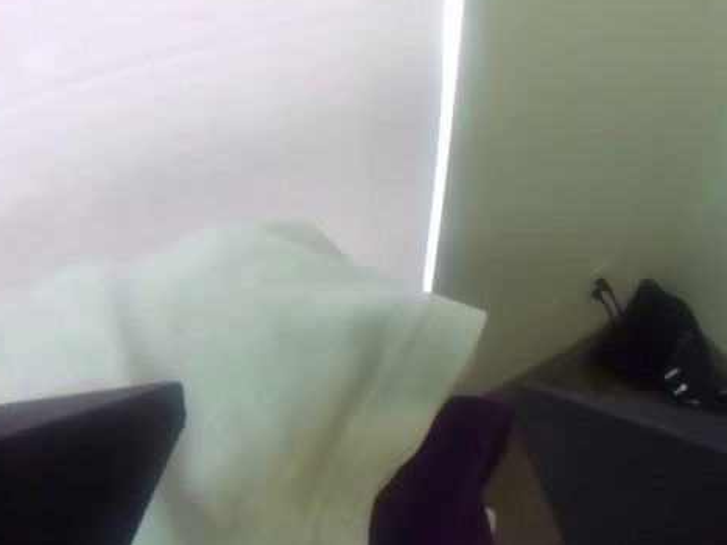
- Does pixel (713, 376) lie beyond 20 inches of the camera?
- Yes.
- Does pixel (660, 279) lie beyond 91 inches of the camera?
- No.
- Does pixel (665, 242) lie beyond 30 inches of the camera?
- Yes.
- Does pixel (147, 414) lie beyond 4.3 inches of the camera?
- No.
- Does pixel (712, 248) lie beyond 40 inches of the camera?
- Yes.
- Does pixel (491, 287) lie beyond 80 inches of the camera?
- No.
